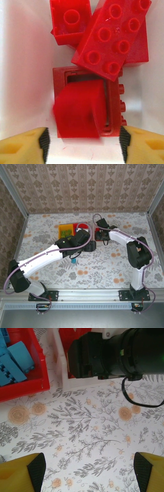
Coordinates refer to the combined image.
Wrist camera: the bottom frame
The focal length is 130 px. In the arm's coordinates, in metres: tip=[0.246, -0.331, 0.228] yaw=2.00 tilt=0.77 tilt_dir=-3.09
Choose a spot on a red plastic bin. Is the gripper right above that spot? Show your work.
Red plastic bin: at (14, 388)
Where the gripper would land: (56, 450)
Gap right in the image ≈ -0.087 m
Gap up in the image ≈ 0.113 m
Image right, in the arm's axes = (cos(yaw), sin(yaw)) = (cos(2.00), sin(2.00)) = (-0.416, 0.909)
Image up, in the arm's axes = (-sin(yaw), cos(yaw)) = (-0.909, -0.416)
Move = gap right × image right + gap up × image up = -0.087 × (-0.416, 0.909) + 0.113 × (-0.909, -0.416) = (-0.067, -0.126) m
Target = tip + move = (0.246, -0.331) + (-0.067, -0.126) = (0.179, -0.457) m
Length of the move = √((-0.067)² + (-0.126)²) = 0.143 m
Lined up (within 0.02 m)? 0.143 ≥ 0.02, so no
